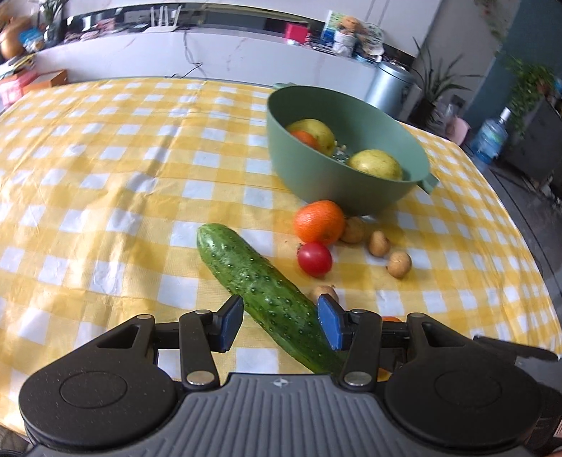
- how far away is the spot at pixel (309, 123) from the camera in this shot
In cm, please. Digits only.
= 29.0
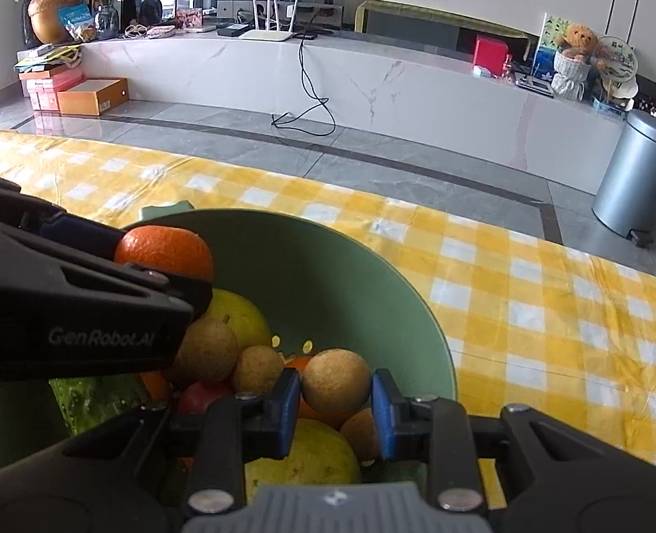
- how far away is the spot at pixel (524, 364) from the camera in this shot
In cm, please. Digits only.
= 25.9
